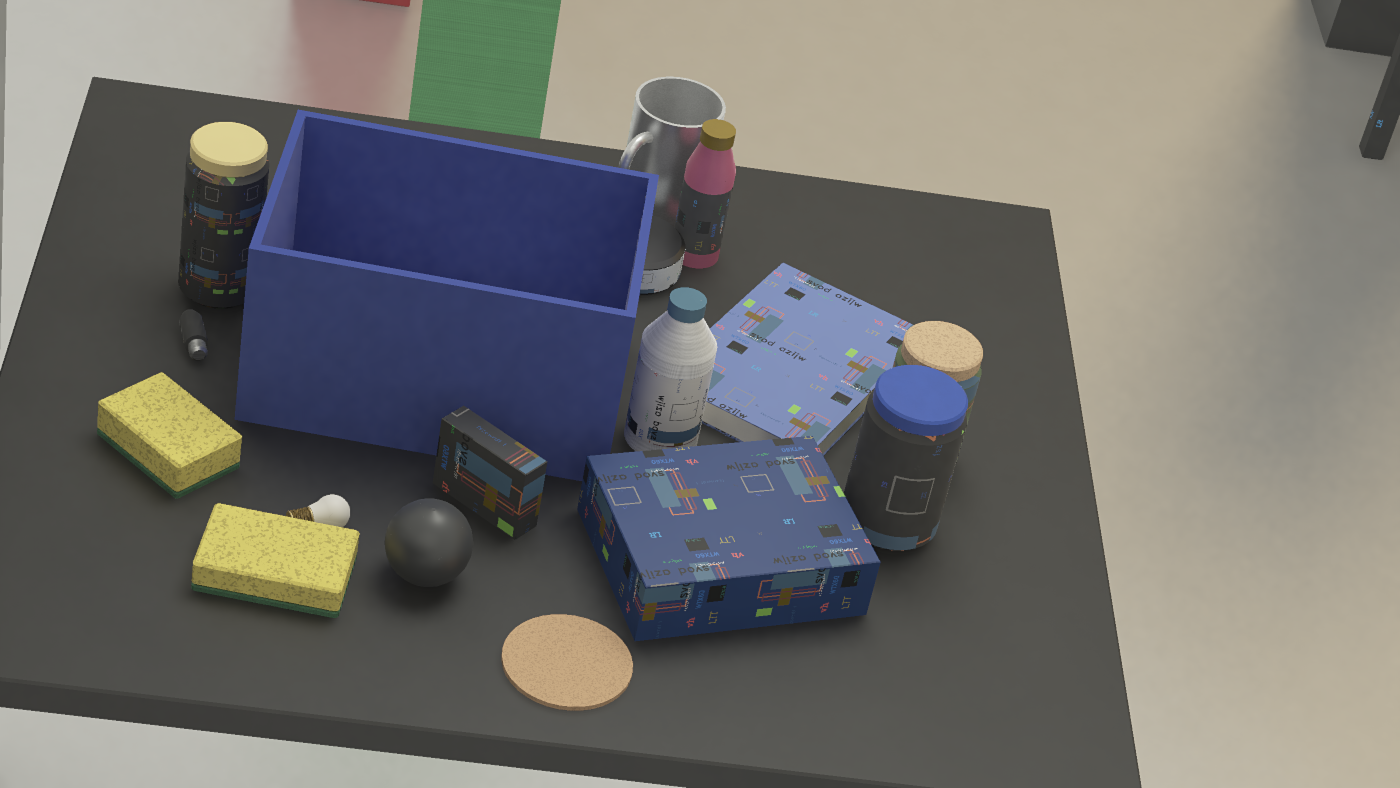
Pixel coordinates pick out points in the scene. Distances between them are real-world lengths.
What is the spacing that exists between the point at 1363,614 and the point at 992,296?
1.347 metres

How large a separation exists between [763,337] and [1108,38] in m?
2.499

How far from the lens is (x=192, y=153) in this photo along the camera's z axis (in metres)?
2.357

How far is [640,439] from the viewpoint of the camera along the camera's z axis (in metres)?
2.370

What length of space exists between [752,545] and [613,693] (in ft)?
0.543

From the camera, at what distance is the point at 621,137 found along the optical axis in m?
4.375

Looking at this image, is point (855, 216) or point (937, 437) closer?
point (937, 437)

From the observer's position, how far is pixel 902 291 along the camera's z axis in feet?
8.588

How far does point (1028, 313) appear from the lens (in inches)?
103.26

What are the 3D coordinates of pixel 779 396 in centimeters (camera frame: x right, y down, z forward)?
(6.6, 0.2, 242.8)

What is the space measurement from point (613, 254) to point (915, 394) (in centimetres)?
31.3

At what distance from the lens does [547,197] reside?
2407 millimetres

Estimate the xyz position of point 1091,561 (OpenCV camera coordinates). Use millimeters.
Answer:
(318, 136, 2365)

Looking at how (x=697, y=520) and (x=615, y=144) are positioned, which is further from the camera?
(x=615, y=144)

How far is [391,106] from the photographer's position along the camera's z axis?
4339 mm

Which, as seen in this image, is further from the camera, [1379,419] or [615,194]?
[1379,419]

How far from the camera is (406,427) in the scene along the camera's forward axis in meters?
2.319

